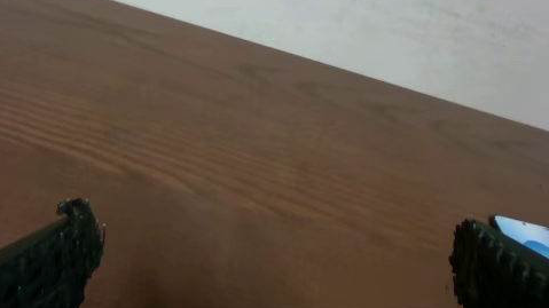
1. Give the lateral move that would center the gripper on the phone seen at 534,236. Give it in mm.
Right by 266 mm
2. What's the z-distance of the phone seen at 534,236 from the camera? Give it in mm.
380 mm
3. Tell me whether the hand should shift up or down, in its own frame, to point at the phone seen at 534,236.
Down
